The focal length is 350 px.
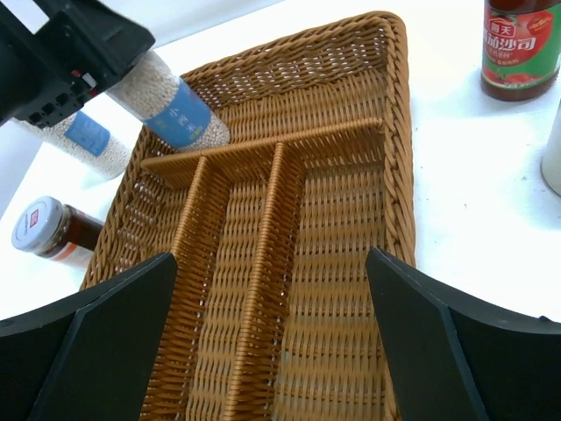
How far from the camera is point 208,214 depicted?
0.329m

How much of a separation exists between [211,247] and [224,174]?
0.253ft

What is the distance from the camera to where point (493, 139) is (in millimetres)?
271

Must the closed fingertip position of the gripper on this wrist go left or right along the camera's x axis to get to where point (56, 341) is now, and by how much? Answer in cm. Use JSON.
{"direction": "left", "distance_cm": 4.2}

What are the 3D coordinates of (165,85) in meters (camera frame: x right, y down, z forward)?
(-0.105, -0.116, 0.310)

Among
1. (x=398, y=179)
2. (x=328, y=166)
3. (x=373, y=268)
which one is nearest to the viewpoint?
(x=373, y=268)

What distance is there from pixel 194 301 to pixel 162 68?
0.208m

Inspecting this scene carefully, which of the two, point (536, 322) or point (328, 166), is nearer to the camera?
point (536, 322)

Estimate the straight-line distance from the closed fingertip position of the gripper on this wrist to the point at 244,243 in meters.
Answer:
0.182

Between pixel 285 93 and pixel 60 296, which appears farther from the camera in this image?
pixel 60 296

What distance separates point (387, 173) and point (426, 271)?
8.0 cm

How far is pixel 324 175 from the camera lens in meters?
0.321

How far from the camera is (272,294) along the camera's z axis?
25.8 centimetres

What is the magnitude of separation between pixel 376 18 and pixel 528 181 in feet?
0.603

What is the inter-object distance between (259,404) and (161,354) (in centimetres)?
8.9

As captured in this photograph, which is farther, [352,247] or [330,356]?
[352,247]

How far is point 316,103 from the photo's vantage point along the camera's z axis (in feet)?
1.193

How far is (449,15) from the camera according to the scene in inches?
13.69

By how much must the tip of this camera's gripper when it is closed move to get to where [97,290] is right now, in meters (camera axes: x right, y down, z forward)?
(-0.048, 0.003, -0.051)

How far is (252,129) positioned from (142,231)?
0.543 ft

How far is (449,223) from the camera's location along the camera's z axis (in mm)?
258

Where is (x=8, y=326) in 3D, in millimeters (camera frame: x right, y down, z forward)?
(-57, 24, 71)

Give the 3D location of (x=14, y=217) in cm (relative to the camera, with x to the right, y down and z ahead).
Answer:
(-46.0, 0.8, 58.6)

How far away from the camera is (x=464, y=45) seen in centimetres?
32.4

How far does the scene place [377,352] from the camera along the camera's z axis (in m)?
0.235

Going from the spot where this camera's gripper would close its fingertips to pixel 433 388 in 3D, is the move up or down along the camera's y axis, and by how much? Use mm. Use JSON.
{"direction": "down", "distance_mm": 24}

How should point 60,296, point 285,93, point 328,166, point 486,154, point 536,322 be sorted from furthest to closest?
point 60,296, point 285,93, point 328,166, point 486,154, point 536,322
